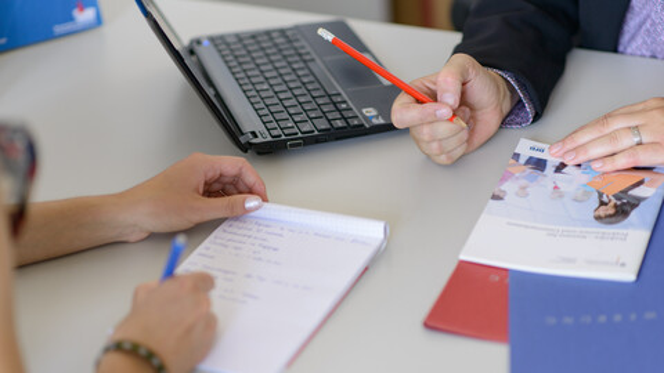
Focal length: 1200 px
**Question:** What depth does the camera see the red book at?
**Answer:** approx. 105.3 cm

**Question:** What's the actual width across the red pencil @ (382, 71)?
**Answer:** approx. 0.8 cm

**Question:** how far is the blue pen @ (174, 254) from the red pencil @ (382, 71) in real life
**Answer:** approx. 35.2 cm

